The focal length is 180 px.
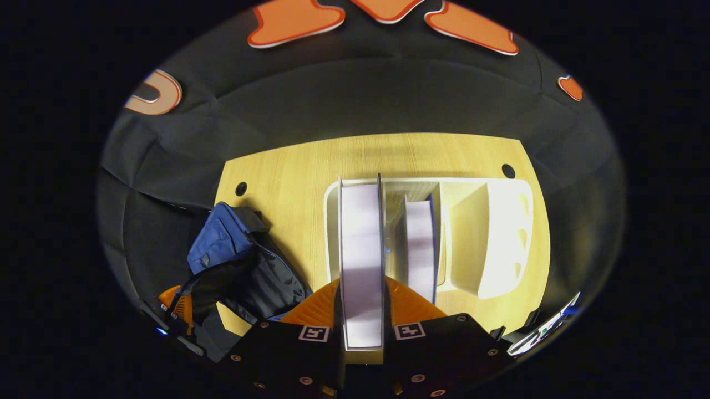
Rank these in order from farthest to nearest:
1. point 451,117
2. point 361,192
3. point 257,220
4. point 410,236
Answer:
point 257,220
point 451,117
point 410,236
point 361,192

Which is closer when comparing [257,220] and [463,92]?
[463,92]

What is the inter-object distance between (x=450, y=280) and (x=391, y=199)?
0.27 metres

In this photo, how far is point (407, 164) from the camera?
44.8 cm

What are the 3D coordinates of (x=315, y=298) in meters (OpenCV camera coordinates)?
(-0.028, 0.073, 0.104)

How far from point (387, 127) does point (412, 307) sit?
0.46 m

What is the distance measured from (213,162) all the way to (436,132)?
709 mm

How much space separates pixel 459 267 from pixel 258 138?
0.63 m

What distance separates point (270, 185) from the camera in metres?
0.50

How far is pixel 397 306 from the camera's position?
0.09m

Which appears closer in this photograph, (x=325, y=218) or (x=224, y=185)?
(x=325, y=218)

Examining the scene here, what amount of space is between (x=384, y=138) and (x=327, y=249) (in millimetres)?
382

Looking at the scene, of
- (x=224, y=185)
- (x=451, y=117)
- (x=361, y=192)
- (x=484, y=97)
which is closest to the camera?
(x=361, y=192)

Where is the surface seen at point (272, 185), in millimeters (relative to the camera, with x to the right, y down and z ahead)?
(-257, -64, 500)

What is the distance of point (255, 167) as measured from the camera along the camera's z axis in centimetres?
52.4

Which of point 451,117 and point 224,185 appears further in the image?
point 224,185

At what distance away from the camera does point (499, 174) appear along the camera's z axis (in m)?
0.40

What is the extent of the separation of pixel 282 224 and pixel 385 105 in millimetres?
427

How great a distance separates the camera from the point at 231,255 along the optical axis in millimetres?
339

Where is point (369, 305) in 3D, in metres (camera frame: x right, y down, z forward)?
(0.009, 0.081, 0.108)

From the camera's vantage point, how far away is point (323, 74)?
0.22 metres

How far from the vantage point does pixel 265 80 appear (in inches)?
8.21

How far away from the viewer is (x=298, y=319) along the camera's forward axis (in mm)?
75
